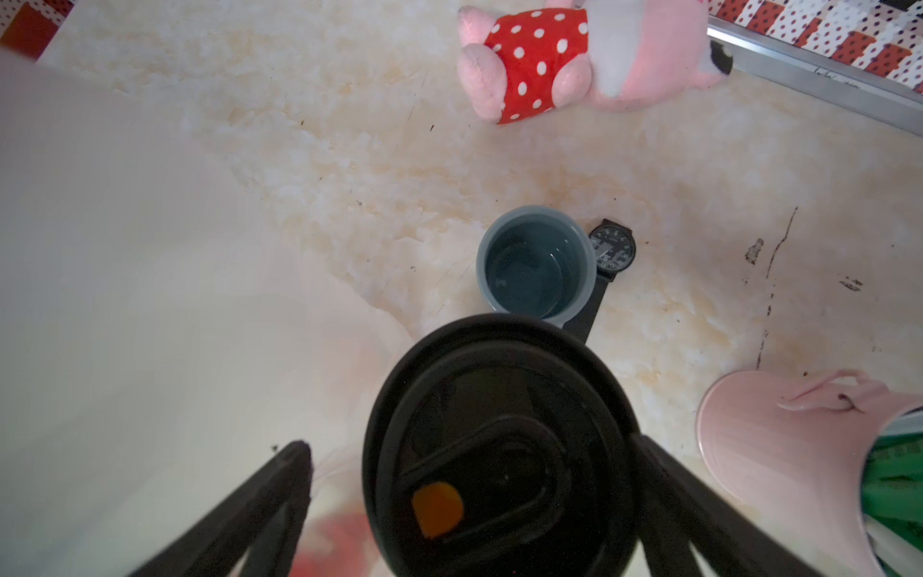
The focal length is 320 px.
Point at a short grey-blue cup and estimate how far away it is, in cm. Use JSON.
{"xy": [536, 263], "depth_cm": 26.8}
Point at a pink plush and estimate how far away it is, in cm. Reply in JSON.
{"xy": [617, 55], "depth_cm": 22.5}
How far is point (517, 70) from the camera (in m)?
0.239
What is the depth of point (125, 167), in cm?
32.3
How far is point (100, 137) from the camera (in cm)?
33.0
